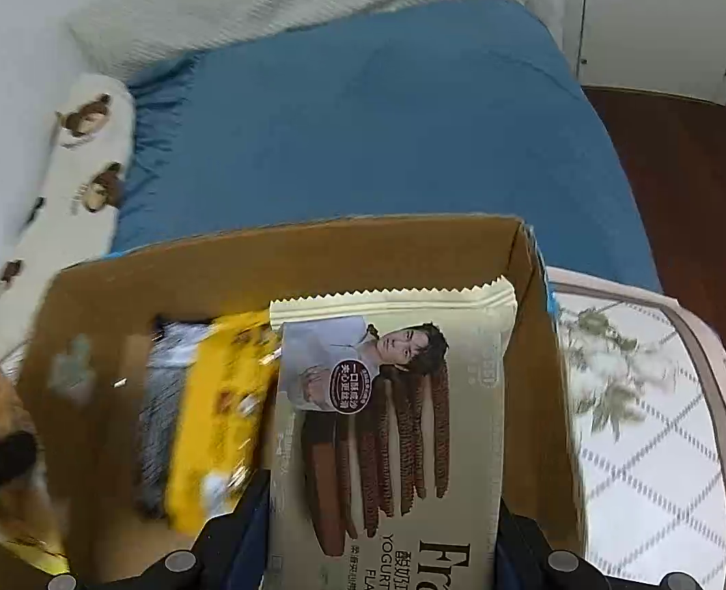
Input: What is the depth value of pixel (115, 94)?
Output: 105.4 cm
Input: What is the depth value of the beige cookie pack located at (393, 488)?
Output: 8.5 cm
Input: What is the depth value of pixel (589, 484)?
Output: 21.5 cm
